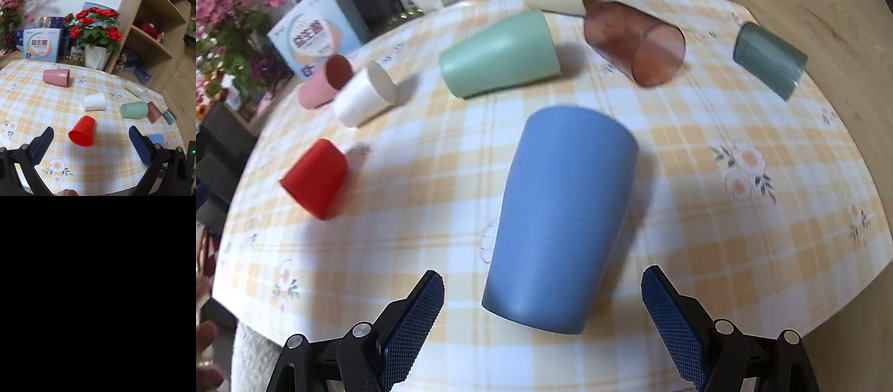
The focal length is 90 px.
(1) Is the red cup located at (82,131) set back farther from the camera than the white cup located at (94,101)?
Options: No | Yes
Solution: No
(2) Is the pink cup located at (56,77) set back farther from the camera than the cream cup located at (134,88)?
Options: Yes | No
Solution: No
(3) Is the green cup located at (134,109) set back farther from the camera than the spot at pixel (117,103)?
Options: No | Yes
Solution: No
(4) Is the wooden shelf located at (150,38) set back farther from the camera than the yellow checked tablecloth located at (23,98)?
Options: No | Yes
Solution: Yes
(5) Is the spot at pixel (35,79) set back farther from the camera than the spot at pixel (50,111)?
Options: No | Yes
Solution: Yes
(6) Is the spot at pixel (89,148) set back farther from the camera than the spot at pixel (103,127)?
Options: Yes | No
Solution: No
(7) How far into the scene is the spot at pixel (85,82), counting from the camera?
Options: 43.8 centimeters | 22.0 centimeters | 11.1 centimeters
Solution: 43.8 centimeters
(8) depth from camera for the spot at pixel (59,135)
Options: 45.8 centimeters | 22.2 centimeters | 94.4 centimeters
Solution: 22.2 centimeters
